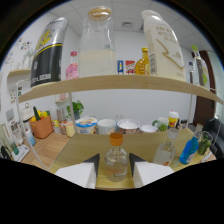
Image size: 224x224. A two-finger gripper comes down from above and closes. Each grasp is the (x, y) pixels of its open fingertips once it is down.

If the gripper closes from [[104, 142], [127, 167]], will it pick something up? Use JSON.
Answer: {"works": true}

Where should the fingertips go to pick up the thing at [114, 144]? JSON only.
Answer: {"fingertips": [[97, 153], [135, 152]]}

